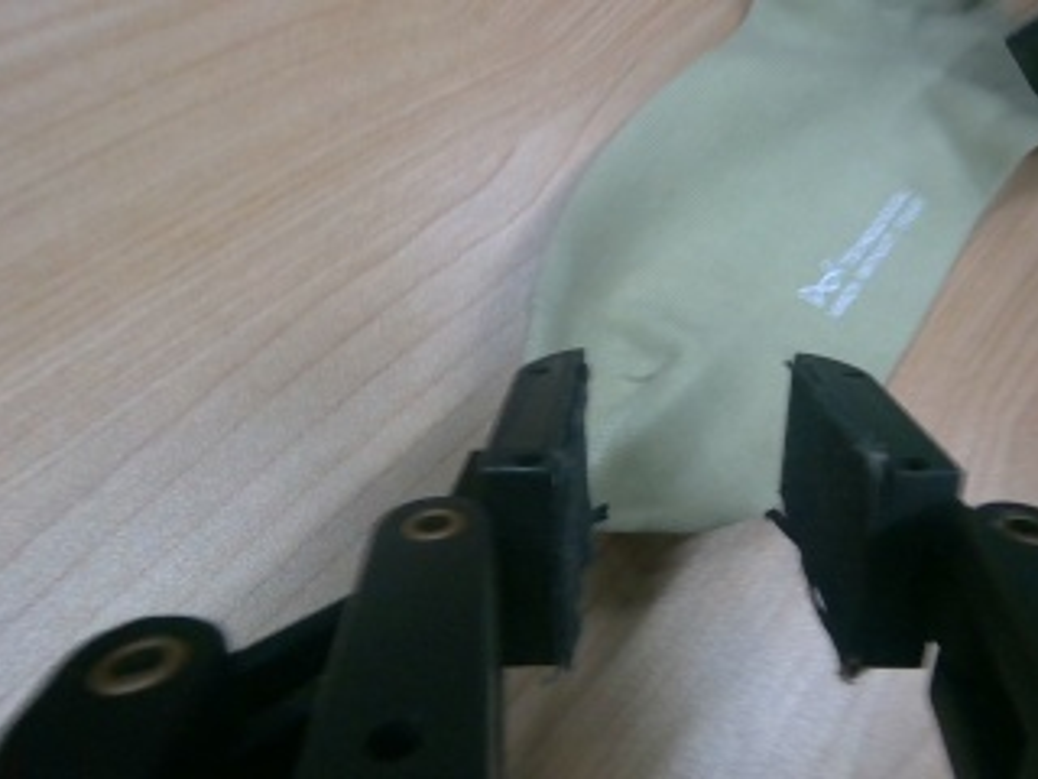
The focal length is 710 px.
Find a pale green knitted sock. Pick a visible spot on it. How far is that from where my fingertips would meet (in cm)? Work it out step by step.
Where the fingertips would meet: at (683, 436), depth ≈ 11.4 cm
Pale green knitted sock: at (776, 202), depth ≈ 16.3 cm
Ahead = object depth − fingertip depth = 16.3 − 11.4 = 4.9 cm
Right of the fingertips ≈ 2.6 cm
Down from the fingertips ≈ -5.1 cm
Distance = √(ahead² + right² + down²) = √(4.9² + 2.6² + (-5.1)²) = 7.5 cm
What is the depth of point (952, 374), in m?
0.153
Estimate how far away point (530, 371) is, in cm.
9.6
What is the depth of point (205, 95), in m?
0.145
